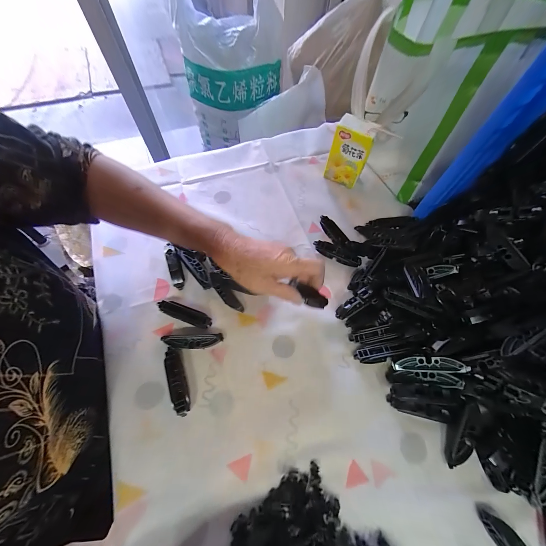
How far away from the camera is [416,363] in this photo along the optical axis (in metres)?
0.295

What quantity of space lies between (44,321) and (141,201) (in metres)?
0.158

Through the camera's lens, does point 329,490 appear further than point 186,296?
No

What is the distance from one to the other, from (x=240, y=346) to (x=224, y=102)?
847mm

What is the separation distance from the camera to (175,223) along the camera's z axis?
28.6cm

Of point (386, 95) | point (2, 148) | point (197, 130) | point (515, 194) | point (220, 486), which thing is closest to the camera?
point (2, 148)

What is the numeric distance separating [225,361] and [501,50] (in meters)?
0.513

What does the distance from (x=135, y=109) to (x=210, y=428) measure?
1.168 metres

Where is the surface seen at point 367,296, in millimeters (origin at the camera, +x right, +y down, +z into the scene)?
(134, 34, 337)

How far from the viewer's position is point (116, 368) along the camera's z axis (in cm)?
30.9

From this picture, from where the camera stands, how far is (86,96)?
1.481 metres

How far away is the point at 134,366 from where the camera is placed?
312 millimetres

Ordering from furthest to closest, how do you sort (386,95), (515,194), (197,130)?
(197,130), (386,95), (515,194)

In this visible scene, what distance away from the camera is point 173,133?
55.14 inches

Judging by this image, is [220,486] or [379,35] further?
[379,35]

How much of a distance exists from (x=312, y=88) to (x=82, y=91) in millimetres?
1695

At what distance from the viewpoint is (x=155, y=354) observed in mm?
318

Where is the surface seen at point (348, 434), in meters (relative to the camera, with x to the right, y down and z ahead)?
(0.092, 0.197, 0.288)

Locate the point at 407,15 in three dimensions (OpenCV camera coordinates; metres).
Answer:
(0.187, -0.359, 0.329)

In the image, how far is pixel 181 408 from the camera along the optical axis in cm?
28.2

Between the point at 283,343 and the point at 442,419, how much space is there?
0.214 m

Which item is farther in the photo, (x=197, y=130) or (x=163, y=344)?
(x=197, y=130)

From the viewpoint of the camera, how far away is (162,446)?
27.3 centimetres
